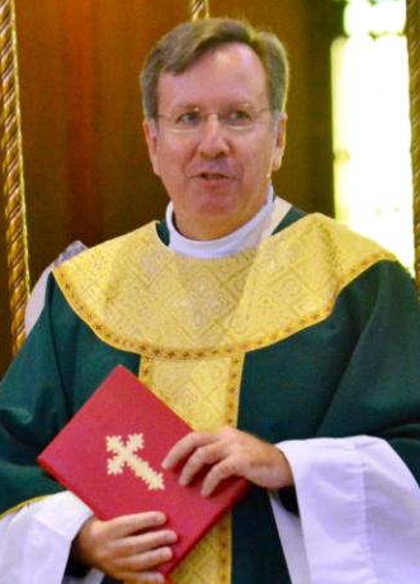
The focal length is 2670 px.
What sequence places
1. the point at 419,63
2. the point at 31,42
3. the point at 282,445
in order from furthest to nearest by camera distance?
1. the point at 31,42
2. the point at 419,63
3. the point at 282,445

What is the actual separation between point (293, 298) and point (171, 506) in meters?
0.54

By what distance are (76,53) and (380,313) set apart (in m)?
6.48

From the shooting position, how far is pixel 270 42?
4624 mm

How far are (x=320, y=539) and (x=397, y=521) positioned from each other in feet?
0.46

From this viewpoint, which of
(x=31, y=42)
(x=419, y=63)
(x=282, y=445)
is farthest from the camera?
(x=31, y=42)

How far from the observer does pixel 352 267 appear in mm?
4624

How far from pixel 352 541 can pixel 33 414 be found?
27.0 inches

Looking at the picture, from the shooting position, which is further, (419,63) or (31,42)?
(31,42)

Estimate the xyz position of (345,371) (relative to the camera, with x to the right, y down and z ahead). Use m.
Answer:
(0.23, 0.13, 4.43)

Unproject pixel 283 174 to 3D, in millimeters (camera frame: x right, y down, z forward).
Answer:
(320, -513, 11604)

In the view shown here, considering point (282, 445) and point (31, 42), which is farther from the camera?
point (31, 42)

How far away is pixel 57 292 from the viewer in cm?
490

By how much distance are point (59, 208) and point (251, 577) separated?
6483 mm

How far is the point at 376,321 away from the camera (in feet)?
14.6

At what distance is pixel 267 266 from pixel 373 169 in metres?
7.47

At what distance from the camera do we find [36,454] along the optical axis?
182 inches

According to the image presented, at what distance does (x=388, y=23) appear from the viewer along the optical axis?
12.3 m

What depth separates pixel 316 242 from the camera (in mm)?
4740

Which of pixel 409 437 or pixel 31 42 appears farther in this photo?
pixel 31 42

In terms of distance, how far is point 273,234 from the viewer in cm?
476

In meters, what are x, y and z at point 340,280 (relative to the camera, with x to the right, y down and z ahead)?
(0.23, -0.02, 4.61)

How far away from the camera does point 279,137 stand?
4.71m
